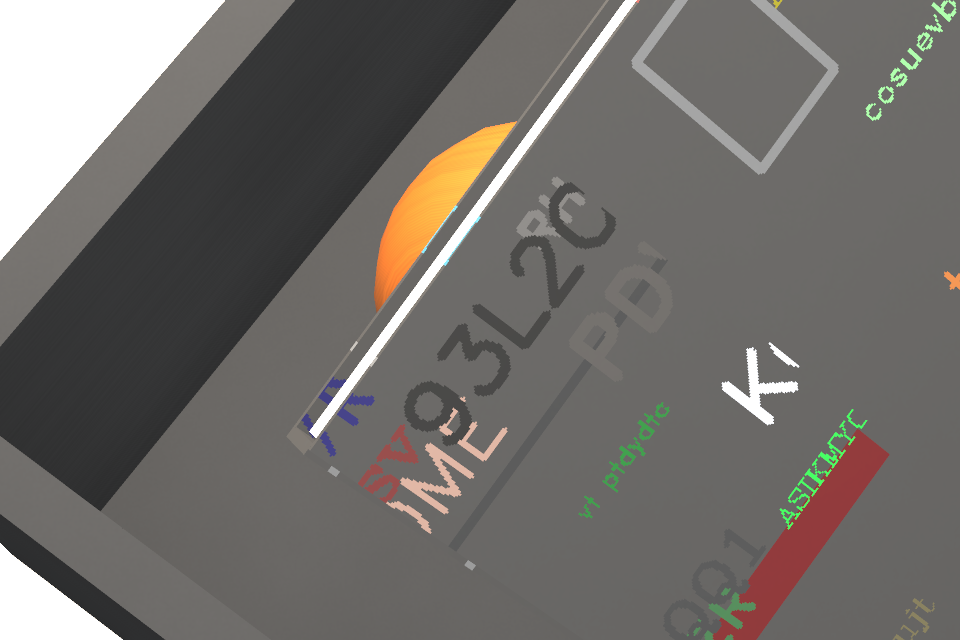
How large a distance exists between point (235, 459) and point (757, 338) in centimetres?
21.7

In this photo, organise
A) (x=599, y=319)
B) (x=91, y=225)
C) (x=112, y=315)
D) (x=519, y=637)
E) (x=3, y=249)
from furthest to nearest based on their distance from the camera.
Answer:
(x=3, y=249), (x=519, y=637), (x=112, y=315), (x=91, y=225), (x=599, y=319)

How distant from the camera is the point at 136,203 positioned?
0.40 meters

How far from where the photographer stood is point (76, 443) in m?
0.45

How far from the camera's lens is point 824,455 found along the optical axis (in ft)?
1.02

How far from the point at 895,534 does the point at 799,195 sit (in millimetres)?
57

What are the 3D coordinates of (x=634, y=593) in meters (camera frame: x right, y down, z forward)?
(0.023, 0.040, 0.306)

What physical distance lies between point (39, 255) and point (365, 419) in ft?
0.40

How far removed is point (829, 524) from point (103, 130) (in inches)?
10.61

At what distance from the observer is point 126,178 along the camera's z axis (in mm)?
391

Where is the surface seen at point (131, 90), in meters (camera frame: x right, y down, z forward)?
(-0.089, -0.058, 0.529)

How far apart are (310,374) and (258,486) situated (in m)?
0.03

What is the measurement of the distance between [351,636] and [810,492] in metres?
0.19

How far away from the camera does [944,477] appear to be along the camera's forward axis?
320 millimetres

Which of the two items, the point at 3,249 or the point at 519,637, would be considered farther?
the point at 3,249

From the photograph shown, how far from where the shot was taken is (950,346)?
0.32 m

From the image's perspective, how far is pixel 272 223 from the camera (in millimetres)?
473

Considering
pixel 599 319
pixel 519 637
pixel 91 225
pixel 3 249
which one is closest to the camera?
pixel 599 319

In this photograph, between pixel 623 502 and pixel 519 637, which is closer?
pixel 623 502

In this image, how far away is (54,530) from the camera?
0.37 metres

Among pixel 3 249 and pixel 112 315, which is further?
pixel 3 249

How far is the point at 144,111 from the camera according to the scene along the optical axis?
1.299ft

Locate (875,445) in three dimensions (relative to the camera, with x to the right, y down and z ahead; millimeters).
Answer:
(60, 19, 315)
